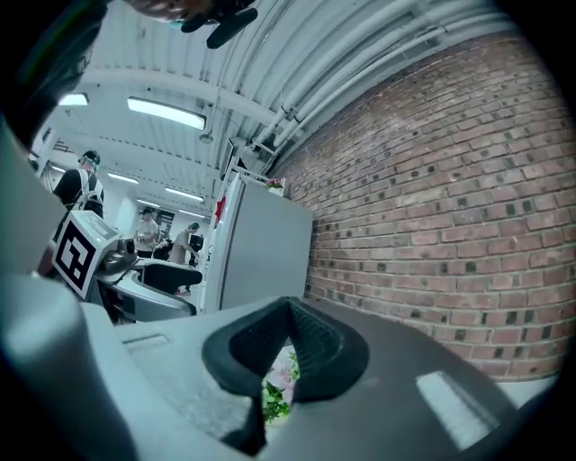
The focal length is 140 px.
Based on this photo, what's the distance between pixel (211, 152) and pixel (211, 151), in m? About 0.03 metres
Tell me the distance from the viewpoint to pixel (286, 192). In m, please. About 1.53 metres
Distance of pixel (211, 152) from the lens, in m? About 2.27 metres
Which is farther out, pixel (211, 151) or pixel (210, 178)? Pixel (210, 178)
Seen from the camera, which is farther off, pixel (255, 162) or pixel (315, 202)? Pixel (255, 162)
